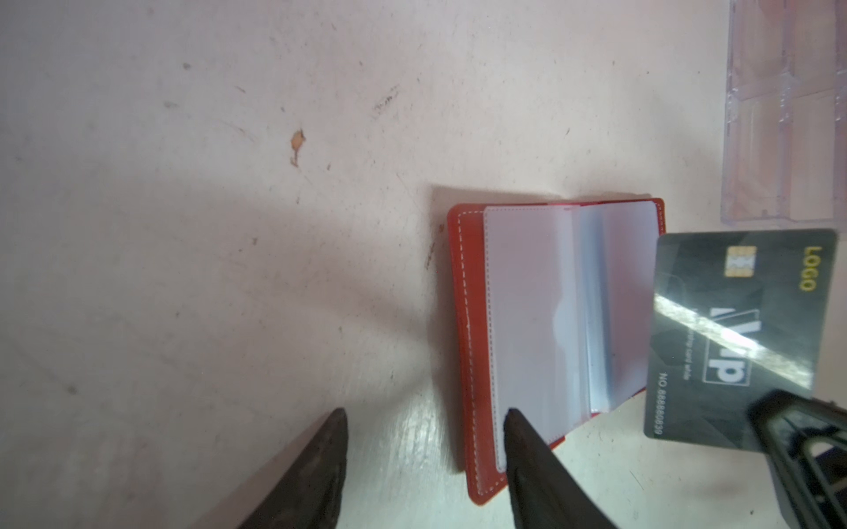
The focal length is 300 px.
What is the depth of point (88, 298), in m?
0.070
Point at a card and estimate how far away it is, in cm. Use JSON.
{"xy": [739, 285], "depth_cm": 12.1}
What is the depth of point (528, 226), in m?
0.119
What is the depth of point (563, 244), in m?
0.131
